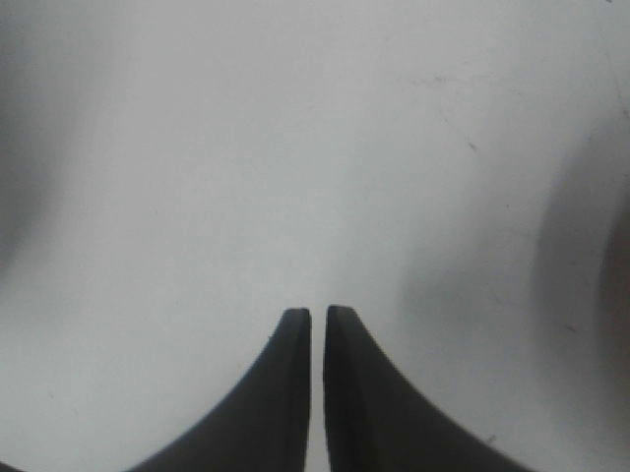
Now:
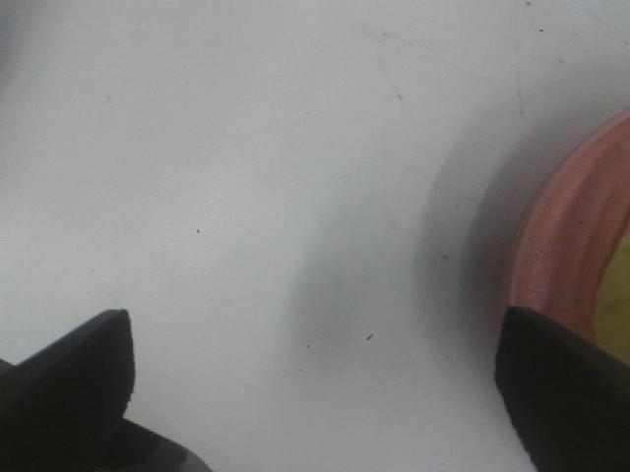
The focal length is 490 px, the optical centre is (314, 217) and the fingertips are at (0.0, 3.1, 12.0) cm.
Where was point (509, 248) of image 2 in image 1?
out of view
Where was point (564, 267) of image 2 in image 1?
out of view
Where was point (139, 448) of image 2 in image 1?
out of view
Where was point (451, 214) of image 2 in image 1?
[568, 275]
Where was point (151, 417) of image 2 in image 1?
out of view
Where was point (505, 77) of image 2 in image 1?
[602, 95]
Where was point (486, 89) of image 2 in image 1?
[581, 115]
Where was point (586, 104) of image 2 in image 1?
out of view
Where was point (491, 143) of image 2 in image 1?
[602, 178]
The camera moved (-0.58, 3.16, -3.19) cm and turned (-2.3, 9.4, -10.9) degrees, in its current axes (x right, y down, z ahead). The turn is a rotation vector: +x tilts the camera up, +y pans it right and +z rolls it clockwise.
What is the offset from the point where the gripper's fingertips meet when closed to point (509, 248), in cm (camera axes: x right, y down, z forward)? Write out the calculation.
Match in image 1: out of view, so can't triangulate
Depth by eye ~ 24.2 cm
Right of the camera = (x - centre x) * depth / focal length = (509 - 314) * 24.2 / 490 = 9.6 cm
Down from the camera = (y - centre y) * depth / focal length = (248 - 217) * 24.2 / 490 = 1.5 cm
From the fingertips = (right, down, depth) - fingertips = (9.6, 1.5, 24.2) - (0.0, 3.1, 12.0) = (9.6, -1.6, 12.2) cm
Would the fingertips close on that exact spot? no
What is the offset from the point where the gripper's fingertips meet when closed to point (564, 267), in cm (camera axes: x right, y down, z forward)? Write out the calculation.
Match in image 1: out of view, so can't triangulate
Depth by eye ~ 23.7 cm
Right of the camera ~ 11.9 cm
Down from the camera ~ 2.4 cm
From the fingertips = (right, down, depth) - fingertips = (11.9, 2.4, 23.7) - (0.0, 3.1, 12.0) = (11.9, -0.7, 11.7) cm
Would the fingertips close on that exact spot? no
